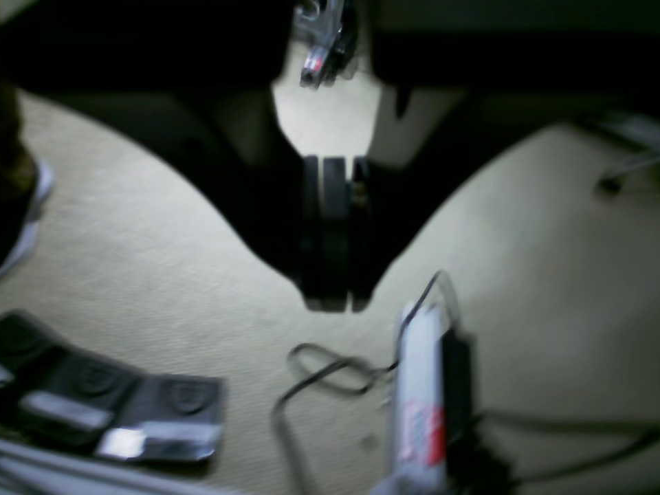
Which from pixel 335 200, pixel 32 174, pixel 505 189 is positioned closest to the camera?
pixel 335 200

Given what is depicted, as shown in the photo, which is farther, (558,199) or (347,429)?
(558,199)

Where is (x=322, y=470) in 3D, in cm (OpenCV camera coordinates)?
(-1.0, 31.9, 53.2)

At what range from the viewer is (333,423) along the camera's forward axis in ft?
1.888

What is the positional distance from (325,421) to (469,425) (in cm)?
21.7

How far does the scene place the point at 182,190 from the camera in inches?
31.74

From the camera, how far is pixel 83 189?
74.0 centimetres

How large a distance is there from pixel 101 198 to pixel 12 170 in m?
0.152

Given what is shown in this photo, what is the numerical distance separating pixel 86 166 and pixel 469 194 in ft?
3.133

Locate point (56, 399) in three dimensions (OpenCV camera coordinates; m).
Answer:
(-0.340, 0.188, 0.459)

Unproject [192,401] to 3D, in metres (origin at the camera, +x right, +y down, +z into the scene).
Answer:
(-0.195, 0.220, 0.526)

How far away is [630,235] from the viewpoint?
1123mm

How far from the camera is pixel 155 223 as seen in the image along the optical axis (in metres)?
0.732

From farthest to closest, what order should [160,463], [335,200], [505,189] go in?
[505,189] > [160,463] > [335,200]

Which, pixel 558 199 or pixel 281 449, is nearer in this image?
pixel 281 449

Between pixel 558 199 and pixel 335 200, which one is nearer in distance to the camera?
pixel 335 200

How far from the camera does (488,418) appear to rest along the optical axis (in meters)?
0.647

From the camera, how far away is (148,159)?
837mm

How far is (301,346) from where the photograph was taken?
0.642 meters

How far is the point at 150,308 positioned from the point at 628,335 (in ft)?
3.323

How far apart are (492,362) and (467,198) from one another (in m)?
0.493

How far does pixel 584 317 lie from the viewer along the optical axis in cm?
85.9

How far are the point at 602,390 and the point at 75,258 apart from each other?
1019 mm
